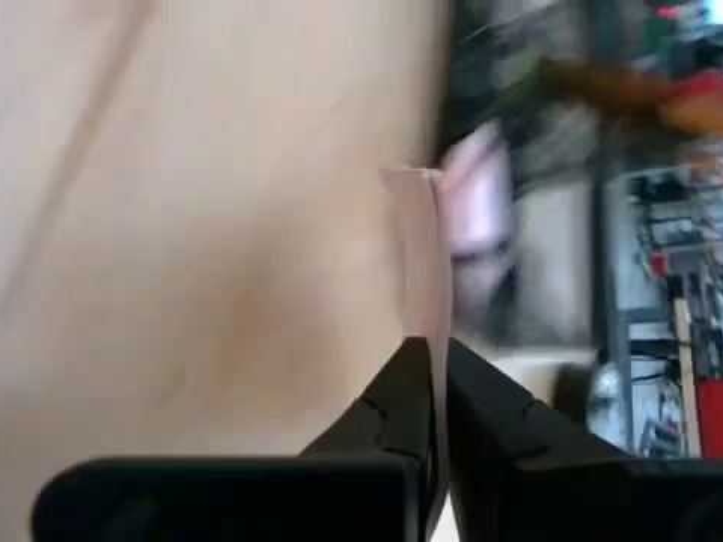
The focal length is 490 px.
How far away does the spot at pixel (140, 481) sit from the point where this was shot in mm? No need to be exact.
35mm
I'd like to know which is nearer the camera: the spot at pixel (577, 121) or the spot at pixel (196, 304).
the spot at pixel (196, 304)
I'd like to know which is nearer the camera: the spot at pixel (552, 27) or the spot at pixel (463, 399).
the spot at pixel (463, 399)
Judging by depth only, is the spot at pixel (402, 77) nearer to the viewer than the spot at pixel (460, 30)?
yes
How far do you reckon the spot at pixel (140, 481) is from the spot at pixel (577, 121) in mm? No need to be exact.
283mm
